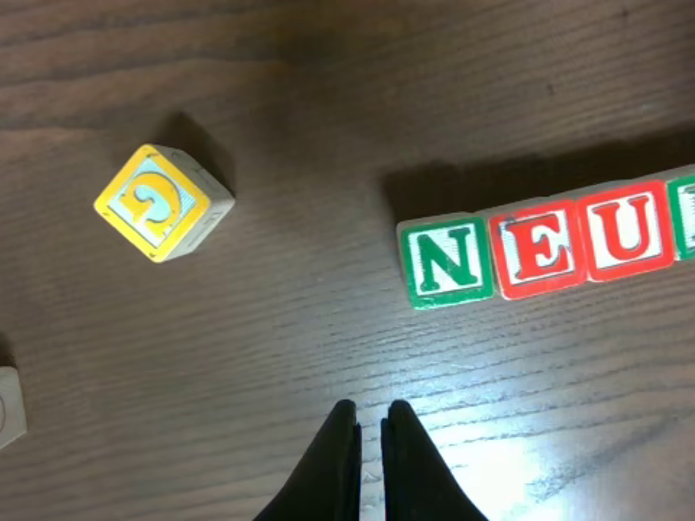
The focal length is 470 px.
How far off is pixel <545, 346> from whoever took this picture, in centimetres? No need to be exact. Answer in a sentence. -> From where the picture was taken, pixel <545, 346> is about 19 centimetres away.
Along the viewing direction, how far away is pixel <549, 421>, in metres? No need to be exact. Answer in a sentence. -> In this image, the depth of pixel <549, 421> is roughly 0.20 metres.
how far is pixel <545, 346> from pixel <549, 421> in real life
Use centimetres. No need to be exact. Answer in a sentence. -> Measured point to point, pixel <549, 421> and pixel <545, 346> are 3 centimetres apart.
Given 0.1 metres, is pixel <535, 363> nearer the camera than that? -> nope
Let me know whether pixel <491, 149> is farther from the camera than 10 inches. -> nope
